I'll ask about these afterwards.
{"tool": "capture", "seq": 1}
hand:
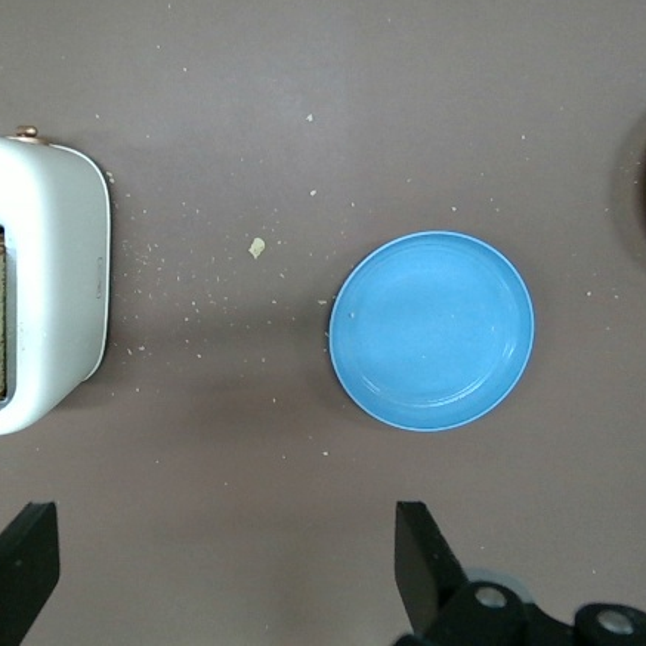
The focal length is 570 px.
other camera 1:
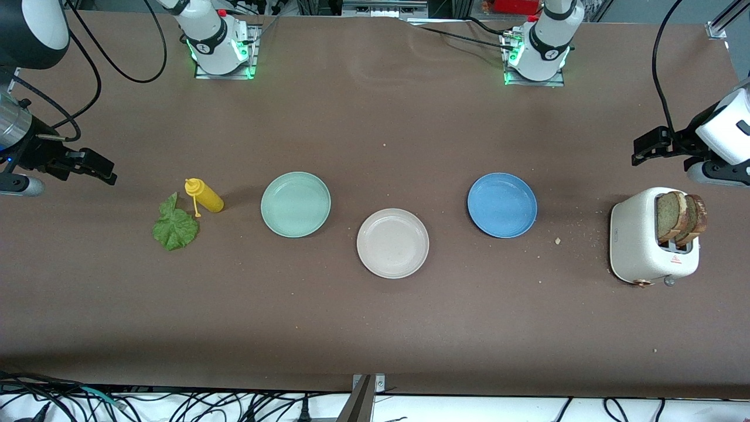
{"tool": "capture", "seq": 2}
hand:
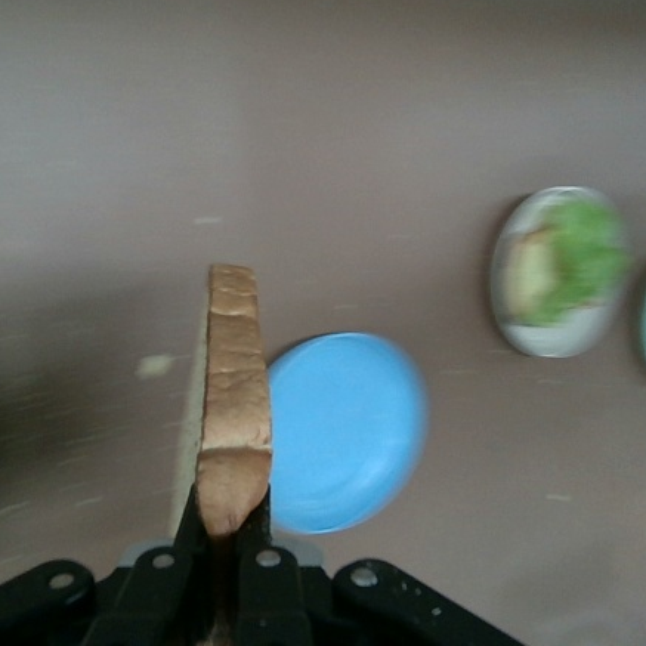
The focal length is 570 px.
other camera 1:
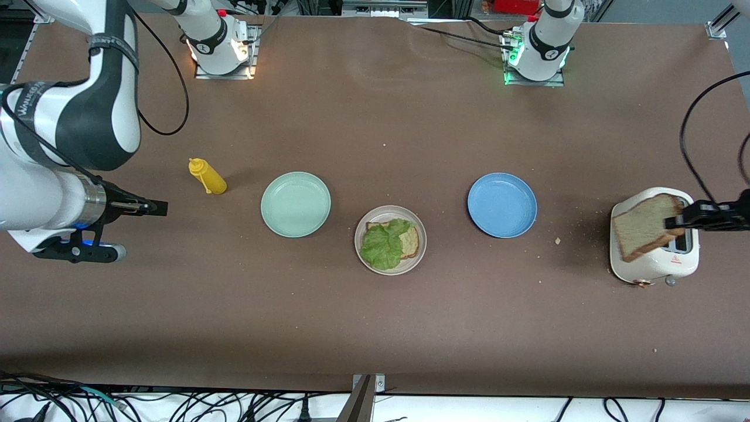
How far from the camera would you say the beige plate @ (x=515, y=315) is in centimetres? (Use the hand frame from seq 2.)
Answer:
63.6cm
